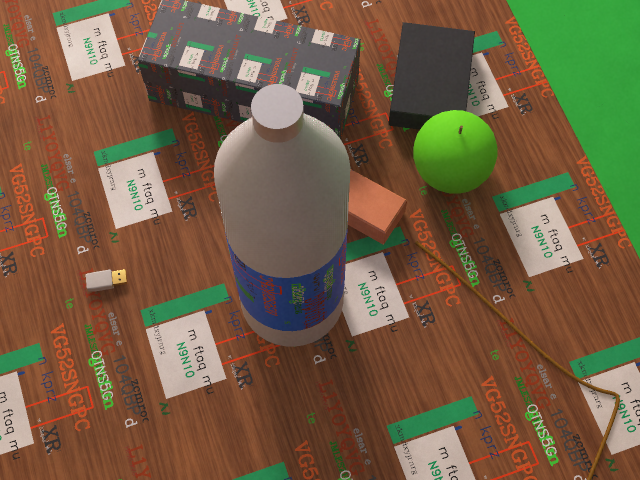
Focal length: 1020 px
The USB stick at (105, 280) is how far from the box at (430, 73) in millimetres? No need to be exact. Leave out the unit.
Answer: 344
The bottle at (285, 217) is how far from the spot at pixel (287, 31) in millimetres? No need to be exact. Leave out the unit.
Answer: 315
The spot at pixel (362, 228) is how far from the spot at pixel (305, 244) in millimetres? No need to be exact. Leave out the unit.
Answer: 226
The spot at pixel (130, 321) is how far from the spot at pixel (533, 30) in millimetres? No need to be exact. Leave out the unit.
Answer: 1277
The spot at pixel (317, 297) is how far from the spot at pixel (475, 166) in millimetres? No need to be exact. Leave out the unit.
Answer: 194
What's the depth of the USB stick at (105, 280) in this frame in millimetres? No need to be exact. Leave out the unit.
Answer: 869
Can you tell how far the bottle at (285, 217) is from the camera in millimetres? No need to be exact. Leave out the unit.
Answer: 633
